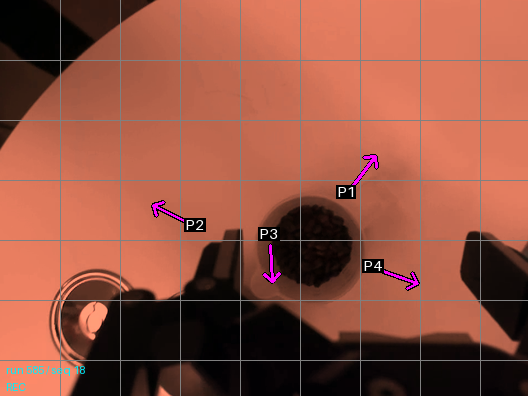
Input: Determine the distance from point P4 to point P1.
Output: 127 mm
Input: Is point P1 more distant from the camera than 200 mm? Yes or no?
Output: Yes
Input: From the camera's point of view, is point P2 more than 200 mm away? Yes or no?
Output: Yes
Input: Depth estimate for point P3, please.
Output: 396 mm
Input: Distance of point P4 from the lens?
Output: 376 mm
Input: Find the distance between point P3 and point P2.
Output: 144 mm
